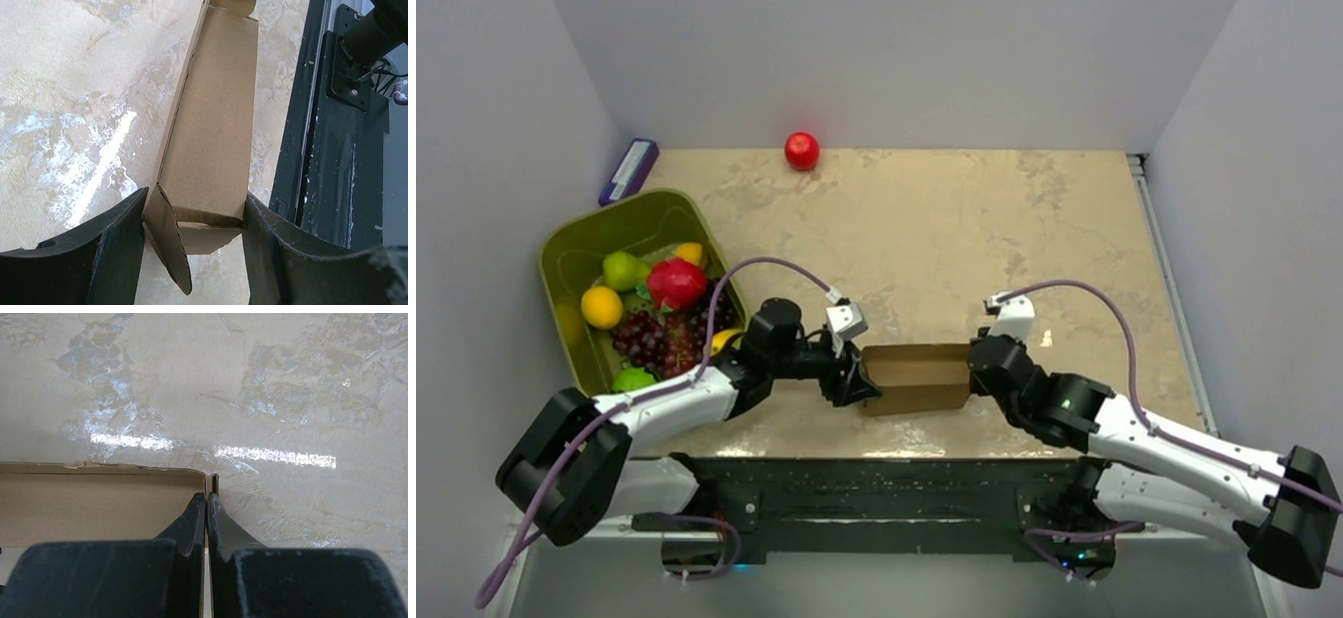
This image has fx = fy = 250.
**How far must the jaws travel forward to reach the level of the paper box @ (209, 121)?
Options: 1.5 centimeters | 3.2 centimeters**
3.2 centimeters

